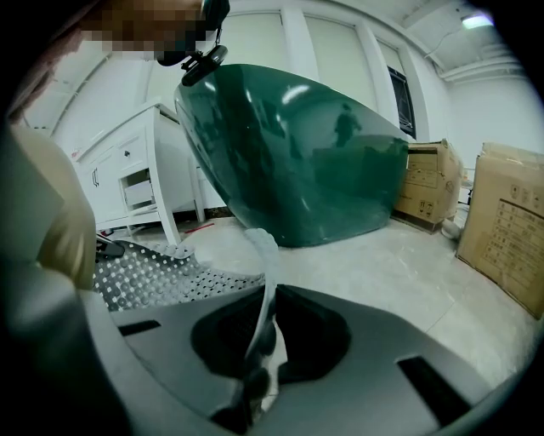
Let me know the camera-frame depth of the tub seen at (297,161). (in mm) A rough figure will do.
354 millimetres from the camera.
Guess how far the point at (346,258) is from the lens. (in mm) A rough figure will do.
436 millimetres or so.
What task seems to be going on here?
Possibly handling a dotted cloth; it's not clear
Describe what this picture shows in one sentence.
A wide-angle view past a gripper's grey jaws shows a large, glossy dark green tub-like object on a pale floor, with a white cabinet and a dotted cloth on the left and cardboard boxes on the right.
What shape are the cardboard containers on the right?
Rectangular boxes
